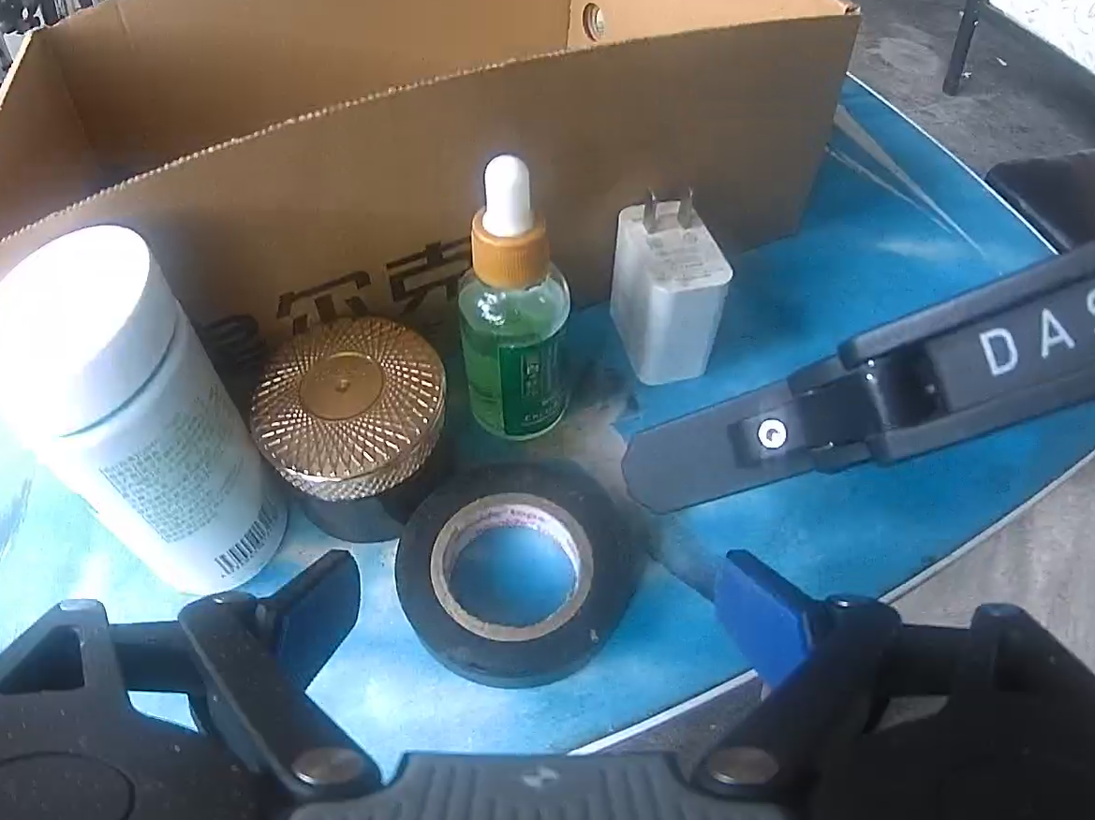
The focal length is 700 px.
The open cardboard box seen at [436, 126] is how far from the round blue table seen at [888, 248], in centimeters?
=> about 23.1 centimeters
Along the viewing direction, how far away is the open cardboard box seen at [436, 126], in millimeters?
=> about 185 millimeters
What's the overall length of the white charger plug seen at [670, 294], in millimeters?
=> about 67 millimeters
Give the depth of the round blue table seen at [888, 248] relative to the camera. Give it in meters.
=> about 0.302 meters
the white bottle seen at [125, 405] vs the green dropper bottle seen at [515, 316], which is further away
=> the green dropper bottle
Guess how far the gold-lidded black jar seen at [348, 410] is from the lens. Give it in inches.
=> about 7.7 inches
